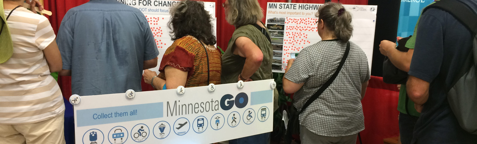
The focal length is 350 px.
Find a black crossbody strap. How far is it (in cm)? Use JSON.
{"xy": [328, 81], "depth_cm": 225.1}
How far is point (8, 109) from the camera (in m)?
1.885
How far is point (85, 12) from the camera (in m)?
2.144
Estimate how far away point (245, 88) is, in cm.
193.7
